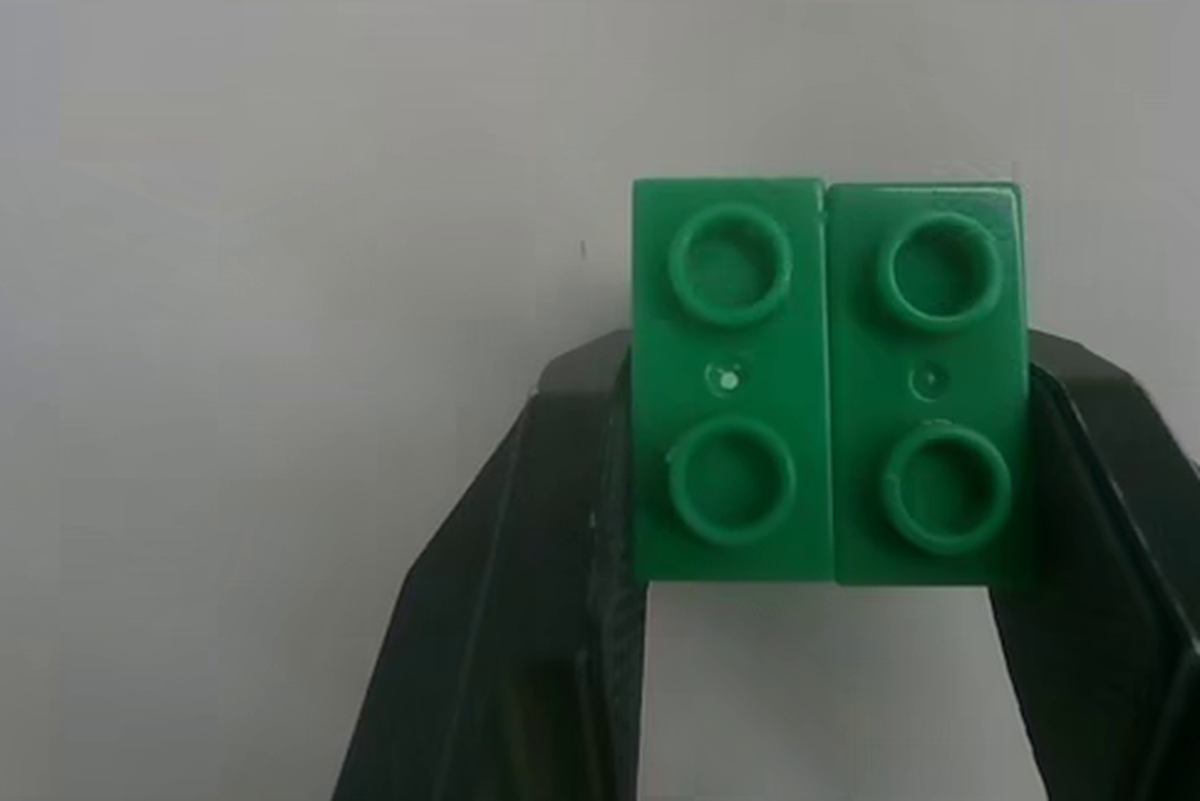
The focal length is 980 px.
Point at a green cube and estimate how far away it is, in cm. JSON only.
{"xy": [730, 254], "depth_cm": 8.2}
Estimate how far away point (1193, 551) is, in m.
0.062
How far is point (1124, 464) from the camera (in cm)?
6.9
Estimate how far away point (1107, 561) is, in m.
0.065
